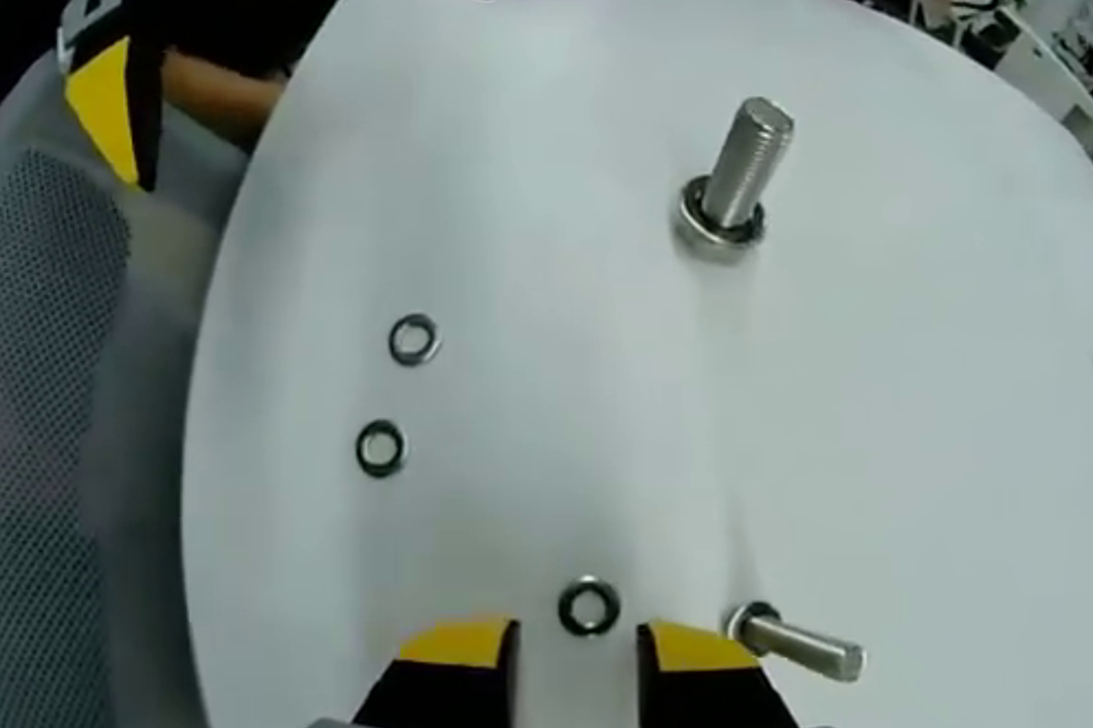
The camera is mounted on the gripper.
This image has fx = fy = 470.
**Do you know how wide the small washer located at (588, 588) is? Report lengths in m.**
Approximately 0.018 m

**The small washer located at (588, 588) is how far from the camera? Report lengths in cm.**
Approximately 13.6 cm

